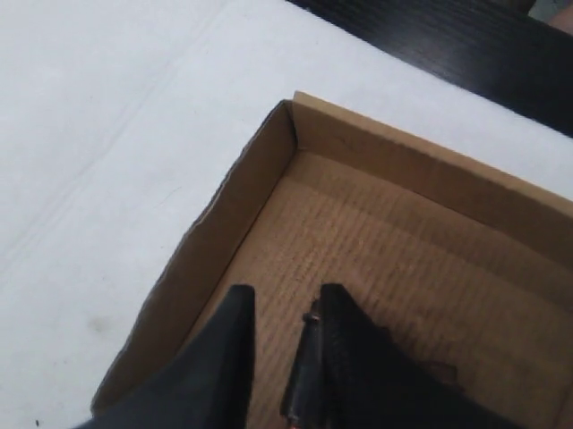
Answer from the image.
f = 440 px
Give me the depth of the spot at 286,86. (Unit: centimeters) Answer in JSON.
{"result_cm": 23.5}

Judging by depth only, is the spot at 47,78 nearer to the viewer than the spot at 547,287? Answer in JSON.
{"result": false}

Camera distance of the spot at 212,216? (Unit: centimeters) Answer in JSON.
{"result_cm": 18.2}

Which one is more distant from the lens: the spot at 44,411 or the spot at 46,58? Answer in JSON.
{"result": "spot at 46,58"}

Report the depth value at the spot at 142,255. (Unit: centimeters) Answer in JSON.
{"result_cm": 21.8}

